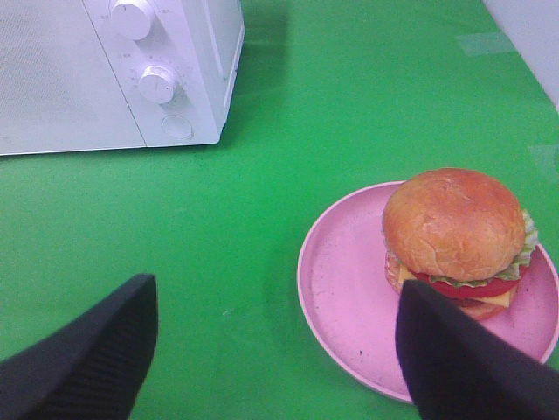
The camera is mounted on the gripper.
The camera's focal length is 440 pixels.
Looking at this photo, is the spot at x=557, y=165 or the spot at x=231, y=105 farther from where the picture was taken?
Measured from the camera, the farther of the spot at x=557, y=165 and the spot at x=231, y=105 is the spot at x=231, y=105.
Depth estimate for the spot at x=429, y=240, please.
The estimated depth of the spot at x=429, y=240 from the camera is 313 millimeters.
Which is the far one, the spot at x=361, y=315 or the spot at x=137, y=270?
Of the spot at x=361, y=315 and the spot at x=137, y=270, the one with the larger depth is the spot at x=137, y=270.
What's the z-distance of the spot at x=307, y=220 from the camera?
The camera depth at the spot at x=307, y=220 is 458 millimeters.
How much distance separates the camera from the spot at x=322, y=219?
The depth of the spot at x=322, y=219 is 405 millimeters.
Could you tell me how far apart the spot at x=322, y=219 and the spot at x=307, y=220 really are?
Measured point to point, the spot at x=322, y=219 and the spot at x=307, y=220 are 55 millimeters apart.
How far off is the spot at x=137, y=270 from the spot at x=557, y=165?
Measured in 3D, the distance from the spot at x=557, y=165 to the spot at x=137, y=270 is 446 millimeters.
